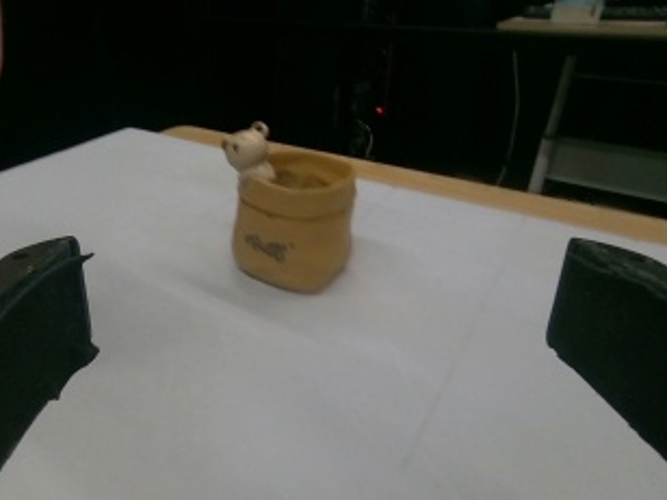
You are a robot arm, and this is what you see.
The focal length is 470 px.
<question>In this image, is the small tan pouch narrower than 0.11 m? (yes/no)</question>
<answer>Yes.</answer>
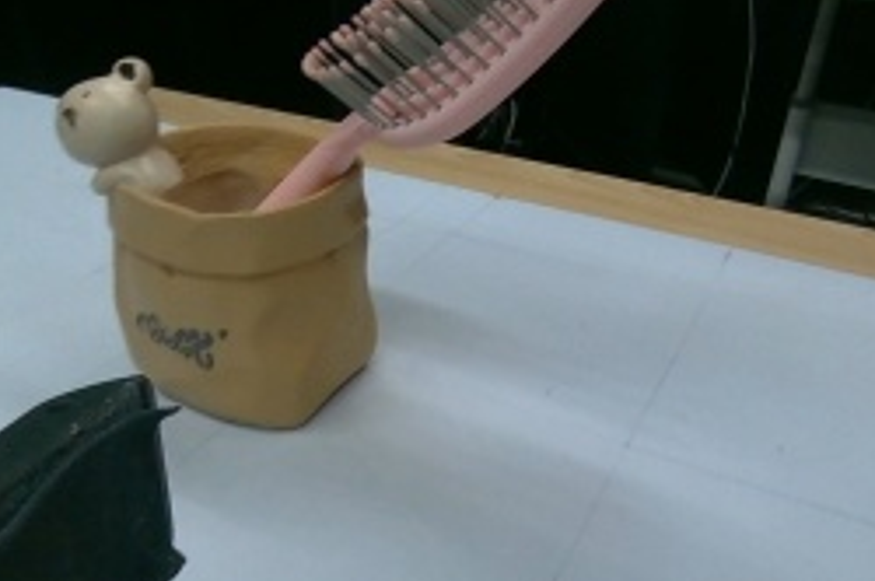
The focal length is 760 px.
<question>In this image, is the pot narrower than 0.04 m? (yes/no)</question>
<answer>No.</answer>
